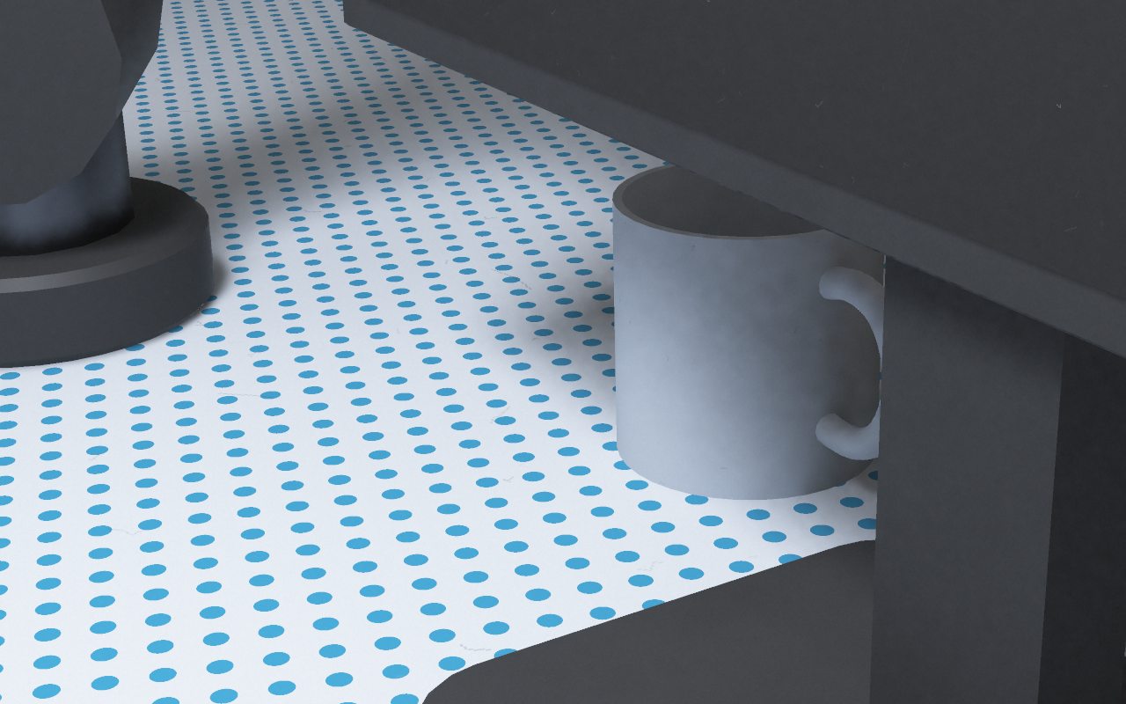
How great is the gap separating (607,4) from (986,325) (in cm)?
13.9

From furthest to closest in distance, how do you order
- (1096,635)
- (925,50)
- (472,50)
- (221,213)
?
(221,213), (472,50), (1096,635), (925,50)

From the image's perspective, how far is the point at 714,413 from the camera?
0.611 m

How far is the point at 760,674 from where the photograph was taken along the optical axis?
50.6 cm

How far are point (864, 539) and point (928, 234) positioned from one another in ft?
0.676

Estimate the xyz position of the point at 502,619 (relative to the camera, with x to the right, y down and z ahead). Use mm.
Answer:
(-17, 75, 556)

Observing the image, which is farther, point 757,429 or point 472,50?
point 757,429

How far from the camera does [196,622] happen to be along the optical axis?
0.559m

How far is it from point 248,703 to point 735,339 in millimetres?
184

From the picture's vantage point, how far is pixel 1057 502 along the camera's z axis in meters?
0.404

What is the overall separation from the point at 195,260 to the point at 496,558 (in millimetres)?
242

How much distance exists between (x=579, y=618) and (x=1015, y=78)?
236 mm

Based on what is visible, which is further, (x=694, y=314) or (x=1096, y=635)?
(x=694, y=314)

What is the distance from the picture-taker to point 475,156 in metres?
0.976

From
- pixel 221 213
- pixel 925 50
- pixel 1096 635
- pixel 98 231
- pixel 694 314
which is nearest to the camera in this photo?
pixel 925 50

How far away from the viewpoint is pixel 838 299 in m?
0.603

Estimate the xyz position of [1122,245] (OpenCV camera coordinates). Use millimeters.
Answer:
(101, -19, 357)

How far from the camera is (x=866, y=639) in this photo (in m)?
0.521

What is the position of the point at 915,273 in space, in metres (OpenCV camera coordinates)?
(0.076, -0.017, 0.426)

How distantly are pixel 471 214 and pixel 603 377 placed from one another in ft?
0.654

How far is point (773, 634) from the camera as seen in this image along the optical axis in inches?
20.64

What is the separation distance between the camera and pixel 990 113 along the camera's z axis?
38.0 centimetres

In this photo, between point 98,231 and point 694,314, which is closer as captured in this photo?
point 694,314
